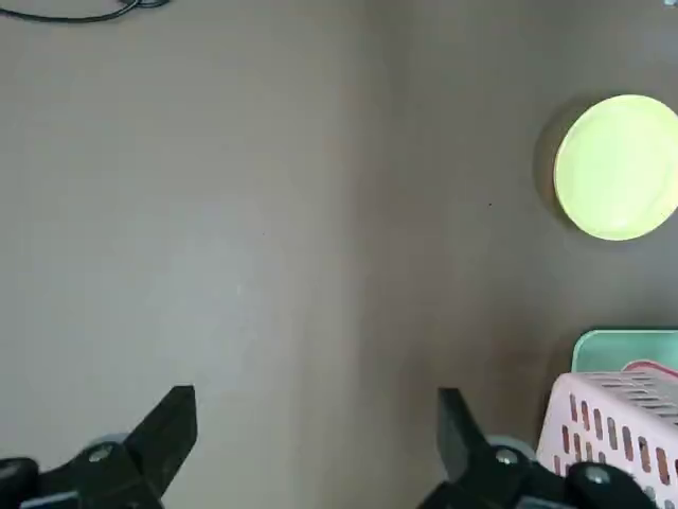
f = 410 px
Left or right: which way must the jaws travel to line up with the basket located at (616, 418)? right
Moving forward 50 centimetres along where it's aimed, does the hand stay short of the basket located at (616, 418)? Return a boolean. false
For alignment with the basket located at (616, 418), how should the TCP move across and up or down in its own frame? 27.1 centimetres to the right, 13.2 centimetres down
